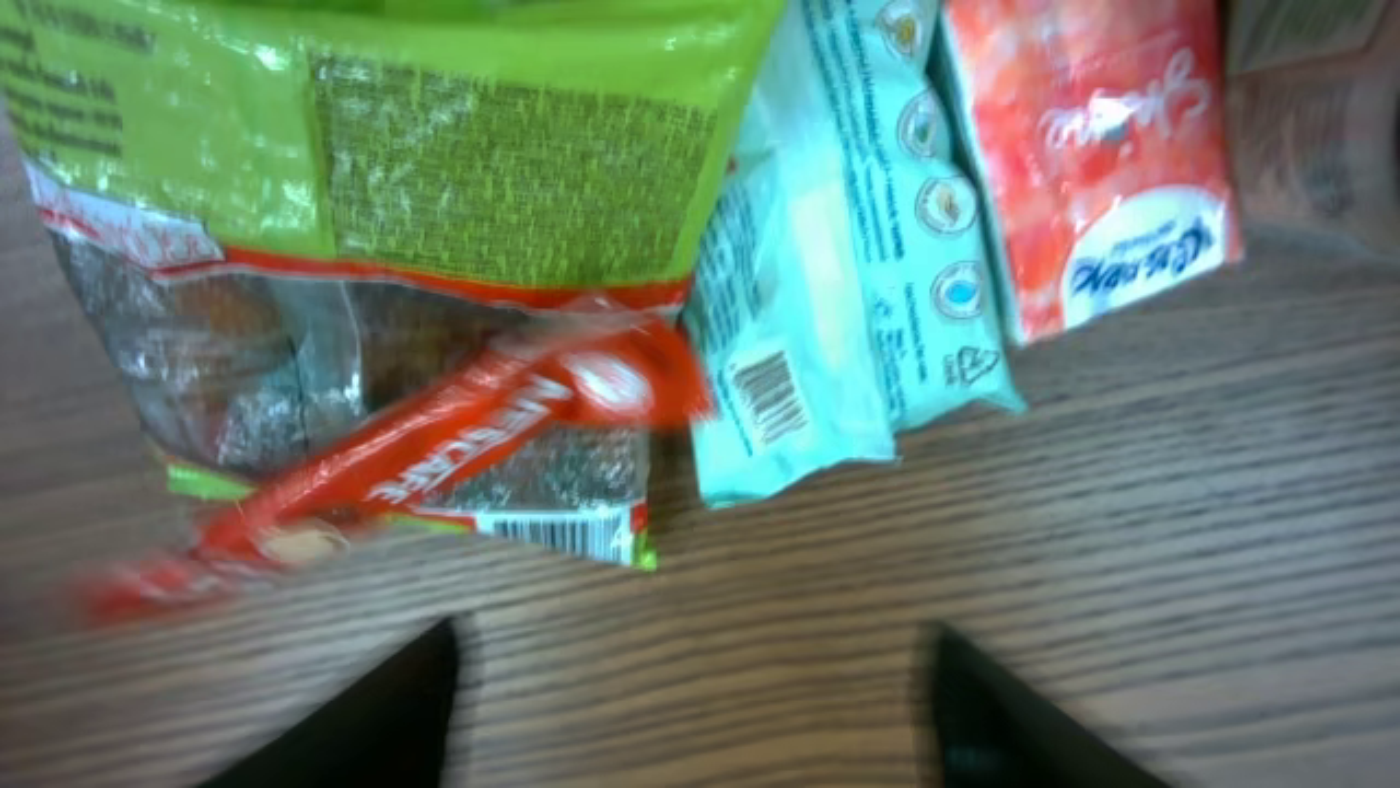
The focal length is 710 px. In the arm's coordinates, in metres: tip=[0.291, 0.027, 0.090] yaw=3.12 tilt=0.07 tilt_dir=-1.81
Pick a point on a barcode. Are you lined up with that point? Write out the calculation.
Barcode: pixel (766, 384)
Spot straight below the gripper: (689, 419)
Offset right in the picture ~ 0.019 m
Offset up in the picture ~ 0.008 m
Picture right, in the arm's axes = (cos(yaw), sin(yaw)) = (cos(3.12), sin(3.12)) = (-1.000, 0.022)
Picture up, in the arm's axes = (-sin(yaw), cos(yaw)) = (-0.022, -1.000)
Move = offset right * picture right + offset up * picture up = 0.019 * (-1.000, 0.022) + 0.008 * (-0.022, -1.000) = (-0.019, -0.008) m
Target = tip + move = (0.291, 0.027) + (-0.019, -0.008) = (0.272, 0.019) m
Distance to move = sqrt((-0.019)**2 + (-0.008)**2) = 0.021 m
Lined up (within 0.02 m)? 0.021 >= 0.02, so no
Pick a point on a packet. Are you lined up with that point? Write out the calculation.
Packet: pixel (1081, 77)
Spot straight below the gripper: (689, 419)
Offset right in the picture ~ 0.073 m
Offset up in the picture ~ 0.075 m
Picture right, in the arm's axes = (cos(yaw), sin(yaw)) = (cos(3.12), sin(3.12)) = (-1.000, 0.022)
Picture up, in the arm's axes = (-sin(yaw), cos(yaw)) = (-0.022, -1.000)
Move = offset right * picture right + offset up * picture up = 0.073 * (-1.000, 0.022) + 0.075 * (-0.022, -1.000) = (-0.075, -0.073) m
Target = tip + move = (0.291, 0.027) + (-0.075, -0.073) = (0.216, -0.046) m
Distance to move = sqrt((-0.075)**2 + (-0.073)**2) = 0.105 m
Lined up (within 0.02 m)? 0.105 >= 0.02, so no
